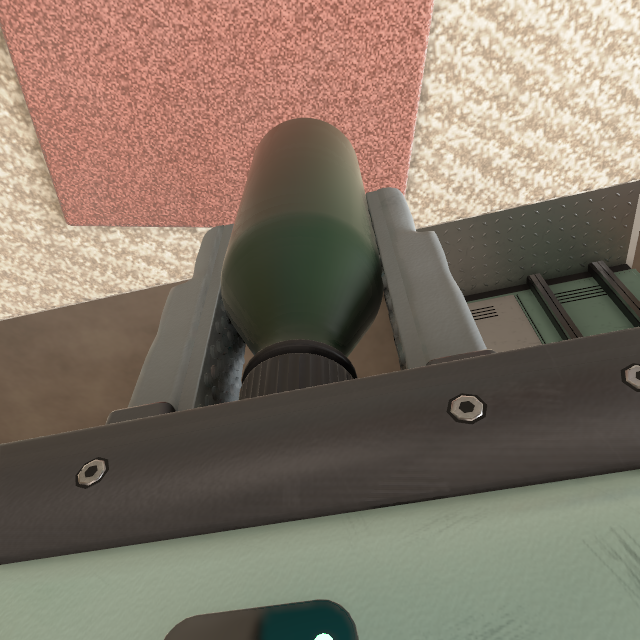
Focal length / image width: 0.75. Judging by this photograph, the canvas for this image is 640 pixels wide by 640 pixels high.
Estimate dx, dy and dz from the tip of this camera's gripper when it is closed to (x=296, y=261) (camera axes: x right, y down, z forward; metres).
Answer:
(-0.001, 0.014, -0.051)

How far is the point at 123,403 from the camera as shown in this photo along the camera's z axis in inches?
64.21

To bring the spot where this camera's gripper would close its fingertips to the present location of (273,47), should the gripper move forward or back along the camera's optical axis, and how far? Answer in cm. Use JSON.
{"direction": "forward", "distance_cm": 18.3}

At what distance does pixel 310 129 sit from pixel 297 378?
107mm

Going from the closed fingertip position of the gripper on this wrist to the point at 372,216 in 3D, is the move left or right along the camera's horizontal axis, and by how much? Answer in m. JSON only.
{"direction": "right", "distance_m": 0.018}

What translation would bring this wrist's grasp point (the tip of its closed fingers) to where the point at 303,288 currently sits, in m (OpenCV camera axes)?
(0.001, 0.020, -0.053)

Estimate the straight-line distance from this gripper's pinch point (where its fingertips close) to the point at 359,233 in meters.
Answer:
0.04

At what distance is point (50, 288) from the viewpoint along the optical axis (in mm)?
465

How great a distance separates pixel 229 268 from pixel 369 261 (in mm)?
32

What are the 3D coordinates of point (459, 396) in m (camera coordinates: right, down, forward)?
(0.018, 0.010, 0.061)

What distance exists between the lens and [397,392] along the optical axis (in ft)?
0.21

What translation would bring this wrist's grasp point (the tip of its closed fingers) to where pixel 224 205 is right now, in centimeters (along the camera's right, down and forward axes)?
(-7.6, -7.0, 25.5)

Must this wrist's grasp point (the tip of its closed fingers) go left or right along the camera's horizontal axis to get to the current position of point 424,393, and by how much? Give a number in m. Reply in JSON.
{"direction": "right", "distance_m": 0.018}

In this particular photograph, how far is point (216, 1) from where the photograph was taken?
31.6cm

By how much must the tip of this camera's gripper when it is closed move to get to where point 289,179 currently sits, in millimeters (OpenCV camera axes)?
(-4, -10, -27)

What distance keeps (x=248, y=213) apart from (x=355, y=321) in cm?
3.9

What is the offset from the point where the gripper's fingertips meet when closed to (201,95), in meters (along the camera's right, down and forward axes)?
(-0.082, -0.137, 0.201)

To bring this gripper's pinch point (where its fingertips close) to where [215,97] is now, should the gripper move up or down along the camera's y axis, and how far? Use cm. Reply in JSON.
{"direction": "up", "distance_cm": 13.6}

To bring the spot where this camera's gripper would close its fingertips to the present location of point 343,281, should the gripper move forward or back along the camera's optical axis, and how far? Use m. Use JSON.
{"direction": "back", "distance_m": 0.049}

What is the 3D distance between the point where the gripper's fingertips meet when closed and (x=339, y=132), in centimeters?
4.5
